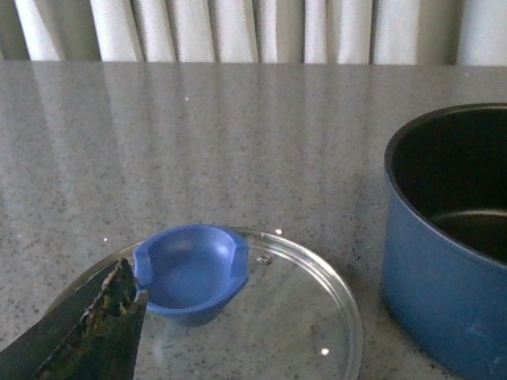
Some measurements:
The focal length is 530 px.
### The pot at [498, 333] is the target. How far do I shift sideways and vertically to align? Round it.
8 cm to the right, 11 cm down

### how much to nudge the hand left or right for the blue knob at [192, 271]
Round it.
6 cm to the left

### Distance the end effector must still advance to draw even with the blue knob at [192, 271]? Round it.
12 cm

